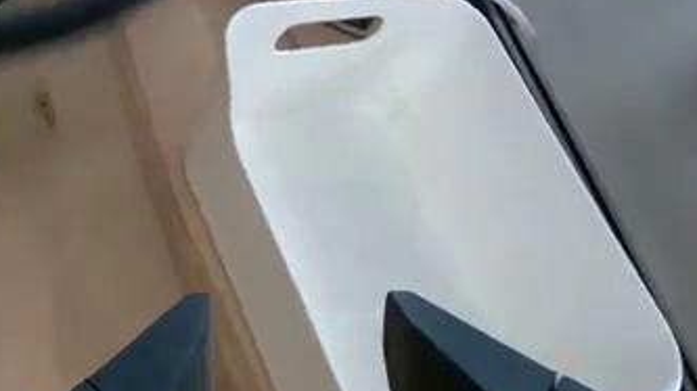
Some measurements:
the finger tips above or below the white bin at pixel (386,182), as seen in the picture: Below.
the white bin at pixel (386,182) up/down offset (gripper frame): Down by 5.3 centimetres.
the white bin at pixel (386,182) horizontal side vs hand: Right.
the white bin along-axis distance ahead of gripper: 24.0 centimetres.
